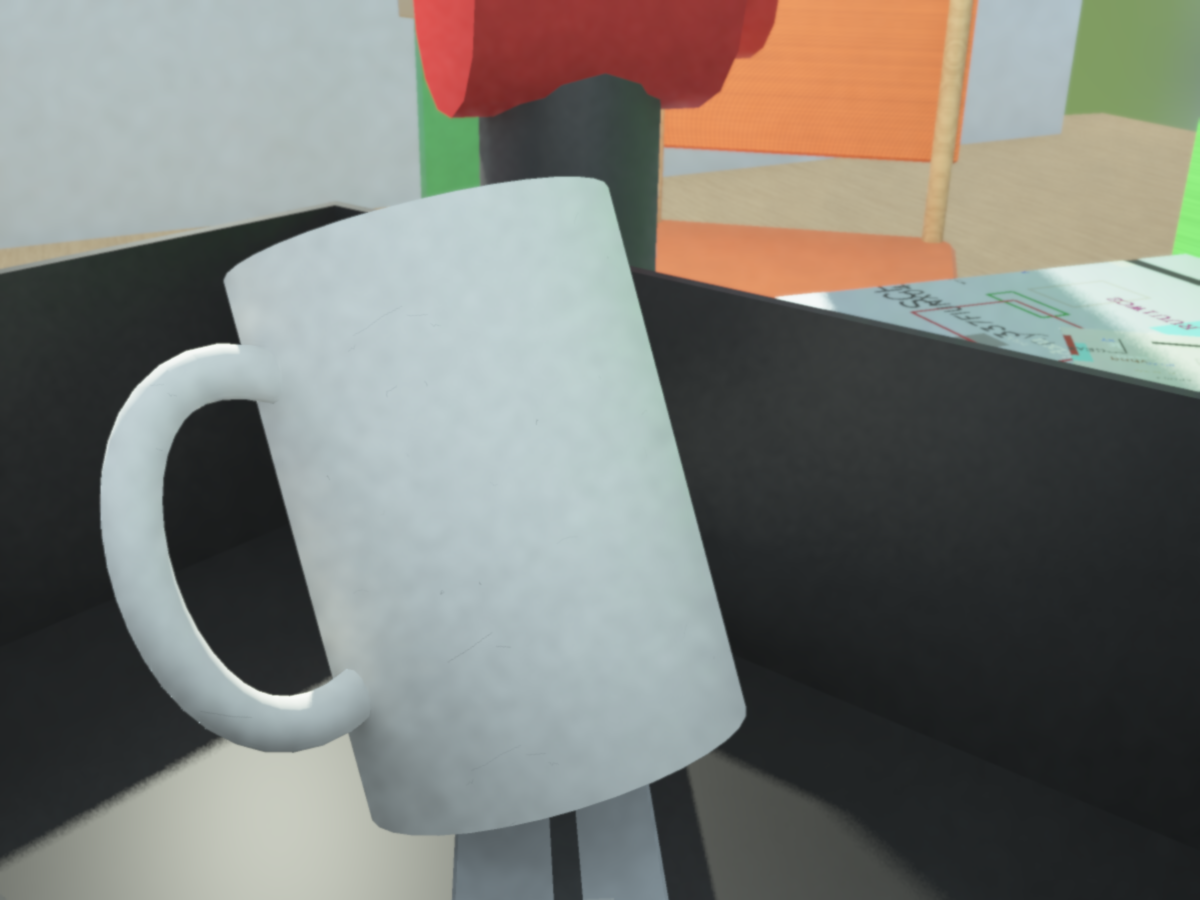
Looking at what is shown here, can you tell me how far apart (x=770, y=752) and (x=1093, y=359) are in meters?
0.417

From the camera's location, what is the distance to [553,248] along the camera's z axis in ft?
0.743

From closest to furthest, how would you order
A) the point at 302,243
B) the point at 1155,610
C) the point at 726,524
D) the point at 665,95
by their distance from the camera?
the point at 302,243
the point at 1155,610
the point at 726,524
the point at 665,95

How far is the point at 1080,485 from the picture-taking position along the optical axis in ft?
1.010

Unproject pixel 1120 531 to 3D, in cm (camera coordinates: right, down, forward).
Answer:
(12.7, 2.0, 30.5)

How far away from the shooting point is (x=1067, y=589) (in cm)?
31.8

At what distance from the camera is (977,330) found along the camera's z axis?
725 mm

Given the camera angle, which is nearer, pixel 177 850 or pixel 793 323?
pixel 177 850

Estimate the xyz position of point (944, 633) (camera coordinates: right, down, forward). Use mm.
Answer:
(95, 51, 346)

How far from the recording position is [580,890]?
0.248 meters

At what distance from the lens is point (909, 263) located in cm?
154.9

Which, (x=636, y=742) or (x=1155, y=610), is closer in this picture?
(x=636, y=742)

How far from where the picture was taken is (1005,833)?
0.322 meters

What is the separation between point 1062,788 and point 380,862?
0.181m

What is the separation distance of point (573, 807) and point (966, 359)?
0.162m

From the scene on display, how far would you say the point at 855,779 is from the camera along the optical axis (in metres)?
0.341

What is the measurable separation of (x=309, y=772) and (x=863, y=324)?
0.192 meters
